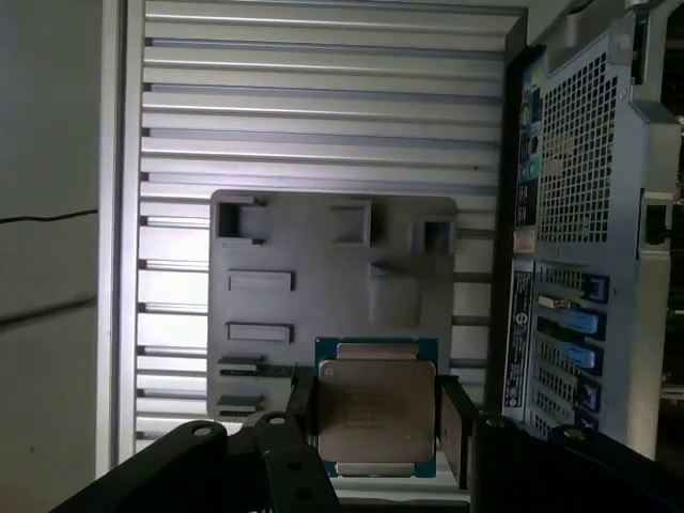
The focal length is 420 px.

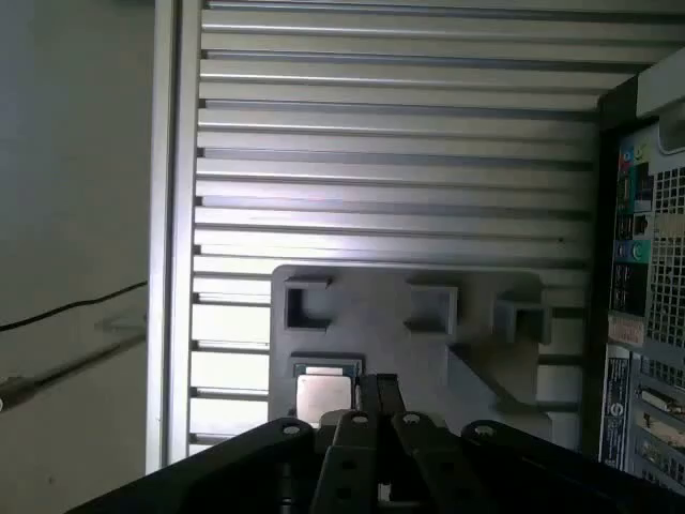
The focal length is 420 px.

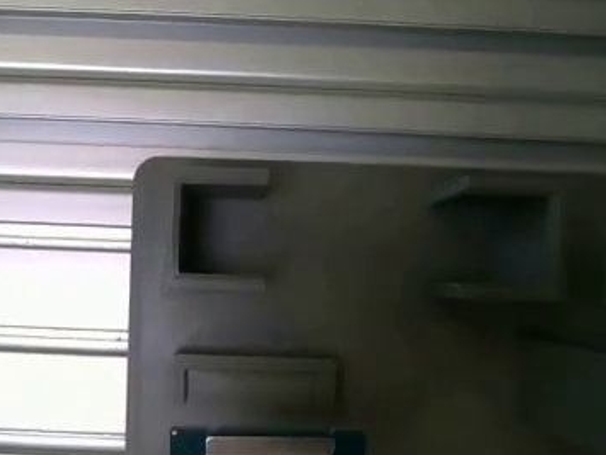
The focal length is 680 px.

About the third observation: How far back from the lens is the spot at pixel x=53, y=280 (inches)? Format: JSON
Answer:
{"value_in": 9.6}
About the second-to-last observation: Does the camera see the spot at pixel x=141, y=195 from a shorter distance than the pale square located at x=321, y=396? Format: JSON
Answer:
{"value": false}
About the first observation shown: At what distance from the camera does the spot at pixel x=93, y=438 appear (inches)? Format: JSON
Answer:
{"value_in": 48.8}
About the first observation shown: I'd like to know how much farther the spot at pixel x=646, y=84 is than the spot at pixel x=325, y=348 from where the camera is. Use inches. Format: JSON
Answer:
{"value_in": 2.2}
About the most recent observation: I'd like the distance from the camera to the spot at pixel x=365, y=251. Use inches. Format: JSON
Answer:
{"value_in": 10.0}
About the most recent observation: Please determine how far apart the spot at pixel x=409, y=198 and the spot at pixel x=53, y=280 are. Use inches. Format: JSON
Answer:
{"value_in": 5.4}
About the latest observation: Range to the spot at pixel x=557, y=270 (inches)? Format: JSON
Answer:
{"value_in": 8.7}
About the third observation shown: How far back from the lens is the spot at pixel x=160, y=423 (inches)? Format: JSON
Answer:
{"value_in": 9.4}
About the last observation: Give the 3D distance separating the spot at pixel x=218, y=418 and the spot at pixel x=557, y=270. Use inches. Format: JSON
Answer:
{"value_in": 4.8}
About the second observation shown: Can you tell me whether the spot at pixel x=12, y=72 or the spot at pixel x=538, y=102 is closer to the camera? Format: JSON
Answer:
{"value": "spot at pixel x=538, y=102"}
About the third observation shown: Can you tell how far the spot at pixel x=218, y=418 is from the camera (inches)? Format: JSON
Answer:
{"value_in": 9.1}
